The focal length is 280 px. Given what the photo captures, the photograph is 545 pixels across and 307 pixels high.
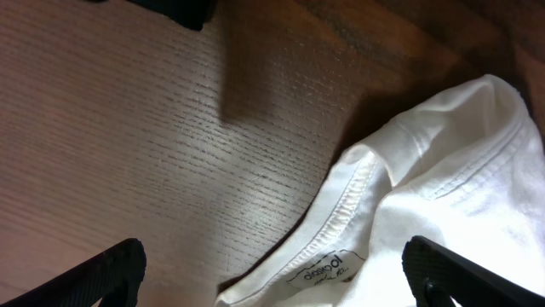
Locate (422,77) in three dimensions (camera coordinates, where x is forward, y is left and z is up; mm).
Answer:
(123, -66, 34)

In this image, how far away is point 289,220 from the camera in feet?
0.541

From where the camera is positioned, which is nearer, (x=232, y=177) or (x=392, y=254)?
(x=392, y=254)

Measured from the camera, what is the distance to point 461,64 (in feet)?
0.392

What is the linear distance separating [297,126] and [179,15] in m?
0.071

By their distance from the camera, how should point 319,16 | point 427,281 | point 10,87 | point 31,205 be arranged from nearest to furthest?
1. point 427,281
2. point 319,16
3. point 10,87
4. point 31,205

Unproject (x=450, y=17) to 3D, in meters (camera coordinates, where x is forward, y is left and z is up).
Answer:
(0.112, -0.072, 0.056)

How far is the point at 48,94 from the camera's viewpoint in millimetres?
138

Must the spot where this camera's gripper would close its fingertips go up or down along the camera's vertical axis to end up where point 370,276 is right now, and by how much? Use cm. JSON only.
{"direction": "down", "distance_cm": 2.8}

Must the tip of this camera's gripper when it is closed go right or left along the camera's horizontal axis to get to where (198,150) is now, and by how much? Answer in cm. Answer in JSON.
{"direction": "left", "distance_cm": 4.0}

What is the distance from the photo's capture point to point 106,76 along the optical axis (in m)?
0.132

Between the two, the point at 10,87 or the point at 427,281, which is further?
the point at 10,87

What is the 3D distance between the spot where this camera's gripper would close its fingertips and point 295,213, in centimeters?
6.8

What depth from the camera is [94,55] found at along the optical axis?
12.8 cm

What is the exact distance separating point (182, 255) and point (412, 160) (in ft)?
0.500

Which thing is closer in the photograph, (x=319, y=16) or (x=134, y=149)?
(x=319, y=16)

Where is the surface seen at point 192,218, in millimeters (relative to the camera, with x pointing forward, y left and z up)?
(169, 50, -40)

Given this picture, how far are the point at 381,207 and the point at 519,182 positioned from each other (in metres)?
0.059

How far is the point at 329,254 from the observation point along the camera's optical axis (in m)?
0.170

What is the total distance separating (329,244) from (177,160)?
100 mm

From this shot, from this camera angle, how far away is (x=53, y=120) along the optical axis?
5.71 inches

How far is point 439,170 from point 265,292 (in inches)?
5.52

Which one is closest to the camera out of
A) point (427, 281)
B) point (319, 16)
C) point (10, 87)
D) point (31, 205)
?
point (427, 281)

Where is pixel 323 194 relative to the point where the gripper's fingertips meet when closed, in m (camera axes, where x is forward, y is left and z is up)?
(0.055, -0.027, 0.012)

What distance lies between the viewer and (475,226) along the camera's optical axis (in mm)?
125

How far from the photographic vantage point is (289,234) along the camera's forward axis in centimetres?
17.0

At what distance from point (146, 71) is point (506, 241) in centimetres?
18.8
